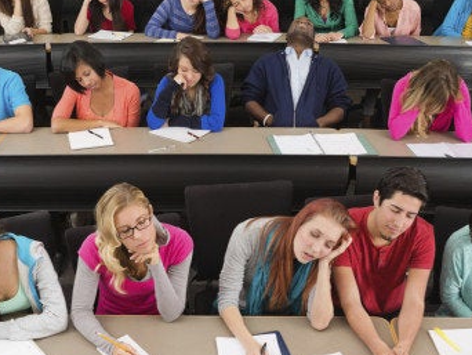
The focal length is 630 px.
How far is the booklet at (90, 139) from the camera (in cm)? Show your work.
Edges: (68, 142), (111, 136)
Actual size across the view: about 24.6 cm
Apparent size = sqrt((111 - 68)^2 + (142 - 136)^2) = 43 px
Depth = focal length * actual size / apparent size = 630 * 24.6 / 43 = 360.4 cm
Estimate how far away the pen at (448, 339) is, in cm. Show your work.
Edges: (434, 327), (458, 351)
Actual size across the view: about 11.7 cm
Apparent size = sqrt((458 - 434)^2 + (351 - 327)^2) = 34 px
Depth = focal length * actual size / apparent size = 630 * 11.7 / 34 = 216.8 cm
